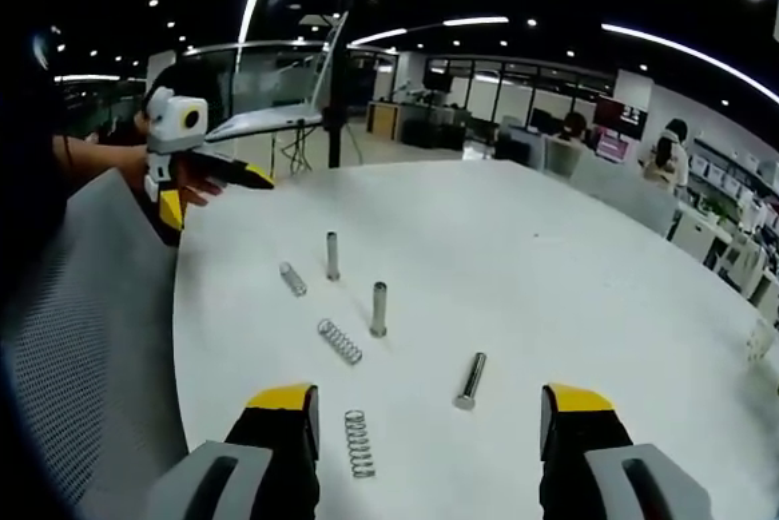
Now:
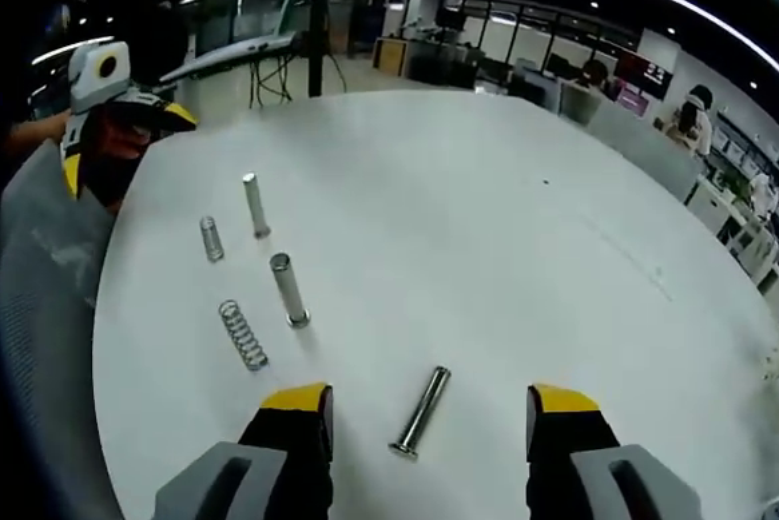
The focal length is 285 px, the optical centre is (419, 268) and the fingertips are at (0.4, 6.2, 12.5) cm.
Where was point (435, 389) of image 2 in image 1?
[479, 365]
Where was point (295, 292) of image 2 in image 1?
[383, 310]
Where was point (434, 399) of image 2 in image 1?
[479, 371]
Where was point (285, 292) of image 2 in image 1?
[377, 309]
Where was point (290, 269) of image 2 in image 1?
[384, 292]
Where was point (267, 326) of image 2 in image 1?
[356, 336]
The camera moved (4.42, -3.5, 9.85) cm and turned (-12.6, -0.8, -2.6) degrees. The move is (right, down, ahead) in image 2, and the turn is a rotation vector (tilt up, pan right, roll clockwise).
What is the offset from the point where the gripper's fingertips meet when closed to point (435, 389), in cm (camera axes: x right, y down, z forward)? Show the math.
In image 1: (479, 365)
Lens distortion: small
Without the rotation = (479, 365) rotated by (12.6, 0.8, 2.6) degrees = (477, 302)
Shift in y = 302 - 389 = -87 px
Pixels from centre = 302 - 268 = 34 px
Depth = (focal length * move down - pixels from centre * move ahead) / shift = (285 * (-3.5) - 34 * 9.85) / (-87) = (-997.5 - 334.9) / (-87) = -1332.4 / (-87) = 15.3 cm
Right of the camera ≈ 0.9 cm
Down from the camera ≈ 6.9 cm
Offset = (right, down, depth) - fingertips = (0.9, 6.9, 15.3) - (0.4, 6.2, 12.5) = (0.5, 0.7, 2.8) cm
Between the fingers? no
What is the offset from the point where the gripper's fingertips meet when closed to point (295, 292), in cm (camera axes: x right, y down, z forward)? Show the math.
In image 1: (383, 310)
Lens distortion: too large to triangulate
Estimated depth ≈ 15.3 cm
Right of the camera ≈ -7.1 cm
Down from the camera ≈ 1.3 cm
Offset = (right, down, depth) - fingertips = (-7.1, 1.3, 15.3) - (0.4, 6.2, 12.5) = (-7.5, -4.9, 2.8) cm
Between the fingers? no
